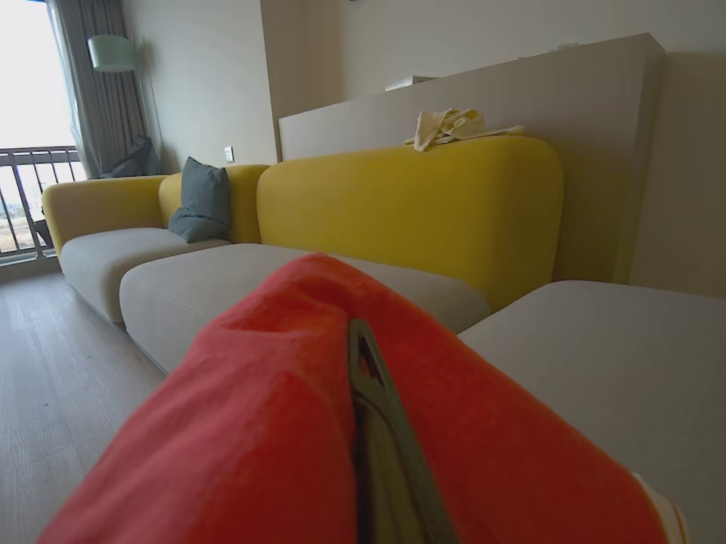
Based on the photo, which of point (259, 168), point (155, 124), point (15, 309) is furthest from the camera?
point (155, 124)

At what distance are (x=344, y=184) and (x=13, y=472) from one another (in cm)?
109.9

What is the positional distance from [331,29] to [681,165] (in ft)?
4.724

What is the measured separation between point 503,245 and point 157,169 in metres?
2.760

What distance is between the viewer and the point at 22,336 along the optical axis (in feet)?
4.859

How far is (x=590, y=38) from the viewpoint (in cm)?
105.4

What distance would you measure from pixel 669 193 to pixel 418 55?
3.117 ft

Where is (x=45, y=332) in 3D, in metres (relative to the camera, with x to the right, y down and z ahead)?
(-1.369, 0.261, 1.511)

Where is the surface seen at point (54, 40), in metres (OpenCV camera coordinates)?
(-2.173, -1.643, 2.428)

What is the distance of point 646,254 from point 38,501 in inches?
61.89

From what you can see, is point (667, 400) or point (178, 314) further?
point (178, 314)

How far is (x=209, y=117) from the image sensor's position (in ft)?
6.991

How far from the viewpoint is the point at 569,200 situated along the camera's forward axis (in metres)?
0.950

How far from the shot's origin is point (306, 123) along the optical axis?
5.182 ft

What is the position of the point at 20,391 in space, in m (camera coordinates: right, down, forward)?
(-1.087, 0.380, 1.099)

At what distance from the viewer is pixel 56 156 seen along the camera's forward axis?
2.593 m

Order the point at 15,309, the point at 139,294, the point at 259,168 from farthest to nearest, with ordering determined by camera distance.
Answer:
the point at 15,309
the point at 259,168
the point at 139,294

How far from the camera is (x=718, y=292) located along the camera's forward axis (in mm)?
962

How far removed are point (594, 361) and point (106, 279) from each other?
1.447 metres

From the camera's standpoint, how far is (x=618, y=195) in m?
0.883

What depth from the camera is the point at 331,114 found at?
4.828 feet

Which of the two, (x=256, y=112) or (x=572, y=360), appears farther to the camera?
(x=256, y=112)
